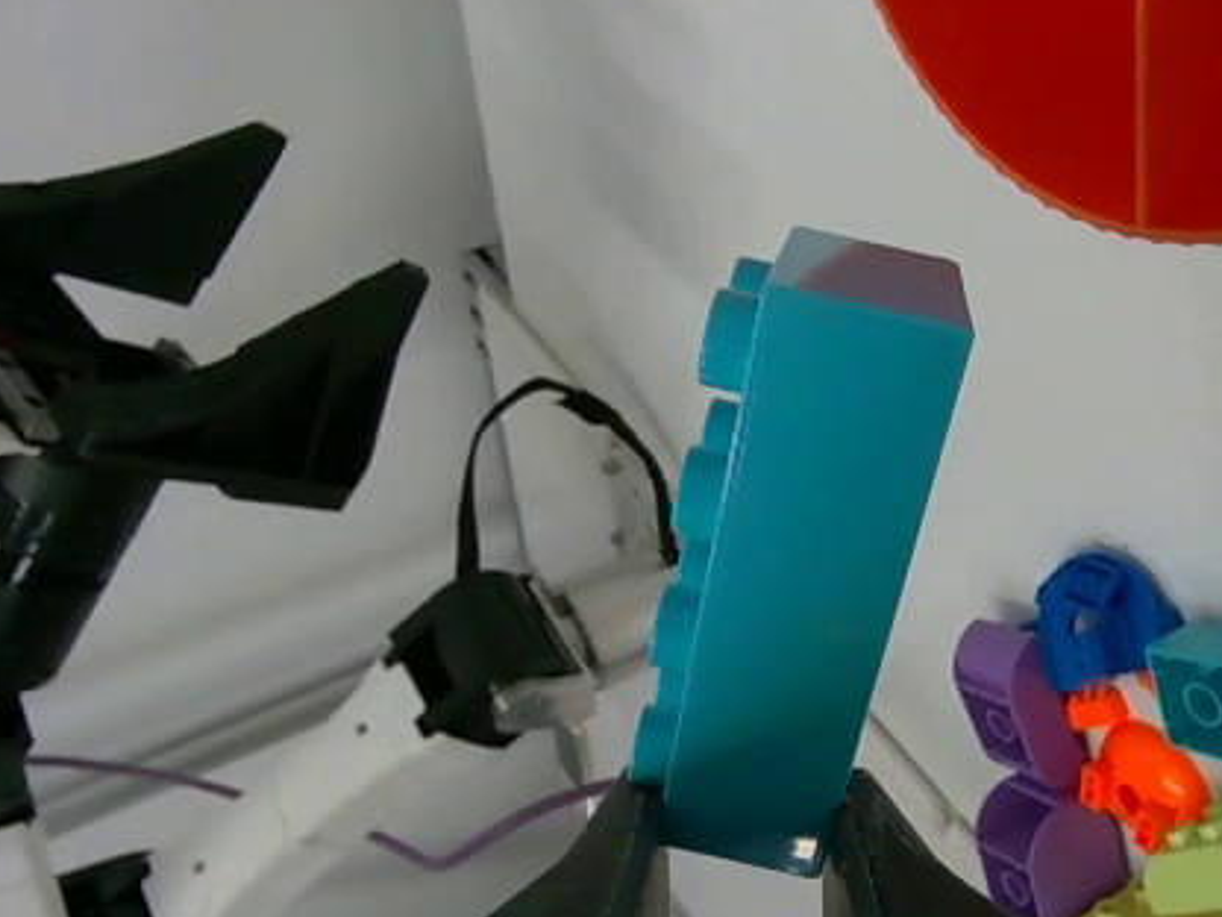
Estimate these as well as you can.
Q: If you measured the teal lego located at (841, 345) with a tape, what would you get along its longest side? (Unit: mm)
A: Around 68 mm.
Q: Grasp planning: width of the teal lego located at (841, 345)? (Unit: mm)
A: Around 24 mm.
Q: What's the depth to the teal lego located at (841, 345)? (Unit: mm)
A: Around 107 mm.
